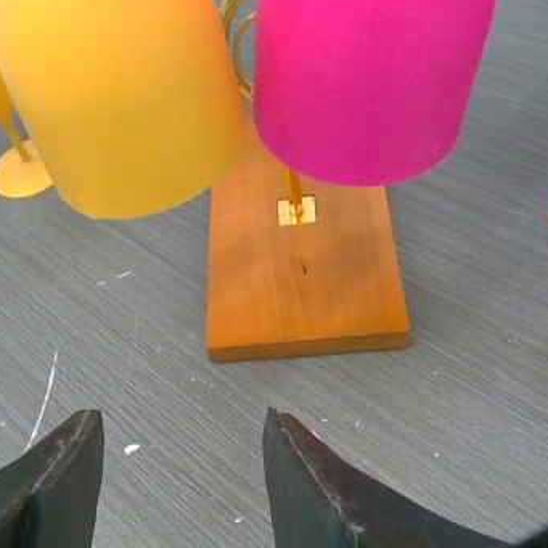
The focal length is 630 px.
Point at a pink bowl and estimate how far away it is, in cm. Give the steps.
Pixel: (368, 40)
Endpoints: (256, 71), (476, 71)
Size in pixels = 476 - 256 = 220 px
Actual size ≈ 7.7 cm
Depth = focal length × actual size / size in pixels = 630 × 7.7 / 220 = 22.1 cm
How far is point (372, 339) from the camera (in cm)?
37.1
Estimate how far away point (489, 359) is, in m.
0.361
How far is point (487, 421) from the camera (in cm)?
34.2
